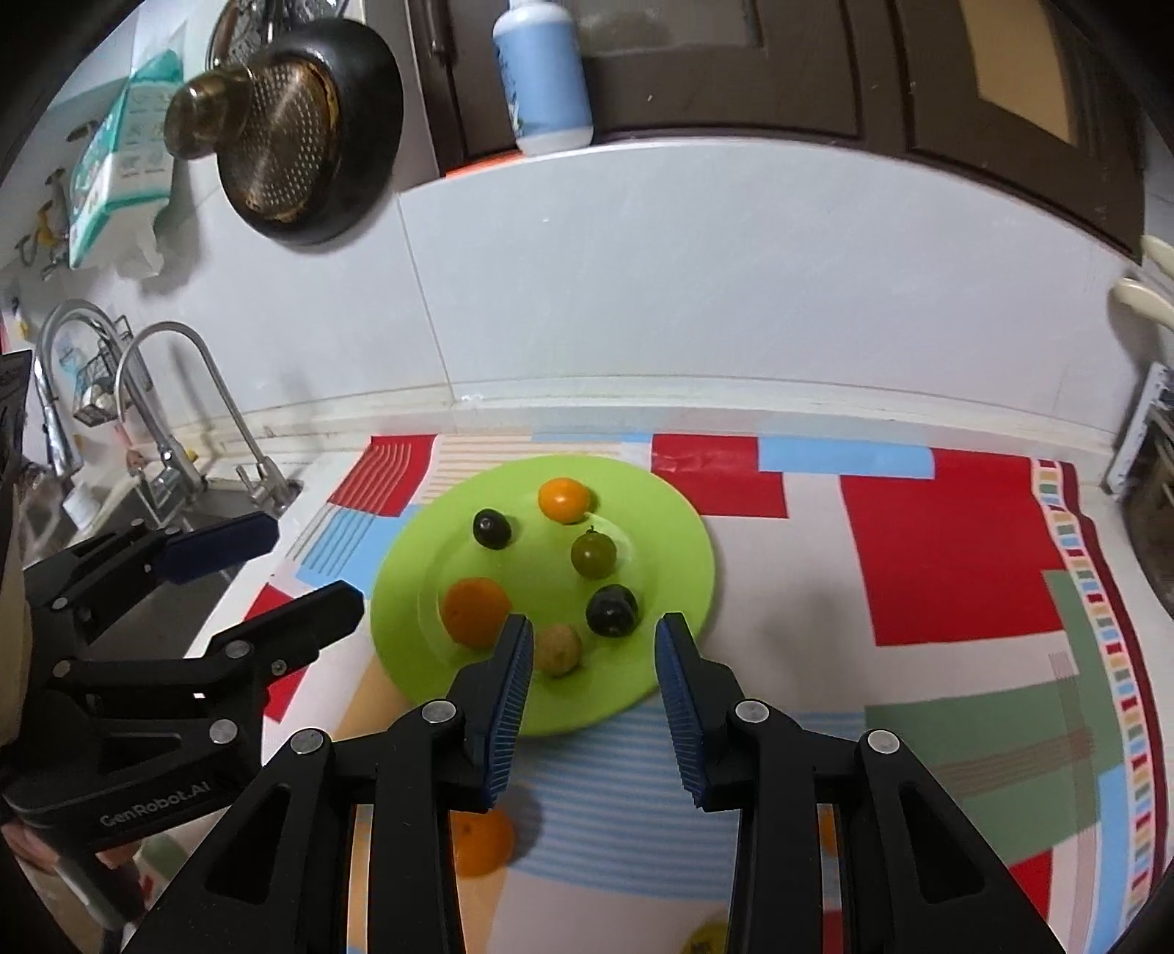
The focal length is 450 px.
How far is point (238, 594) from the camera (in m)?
0.312
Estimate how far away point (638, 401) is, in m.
0.359
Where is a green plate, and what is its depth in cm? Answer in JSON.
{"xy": [658, 531], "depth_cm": 28.7}
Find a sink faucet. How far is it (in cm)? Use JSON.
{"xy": [271, 492], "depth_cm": 40.8}
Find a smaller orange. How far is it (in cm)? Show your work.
Pixel: (564, 498)
Opposite edges: (538, 500), (591, 500)
Size in the image = 591 - 538 = 53 px
Actual size ≈ 3.6 cm
Distance from the camera = focal length * actual size / size in the image = 450 * 3.6 / 53 = 30.6 cm
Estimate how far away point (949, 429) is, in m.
0.289
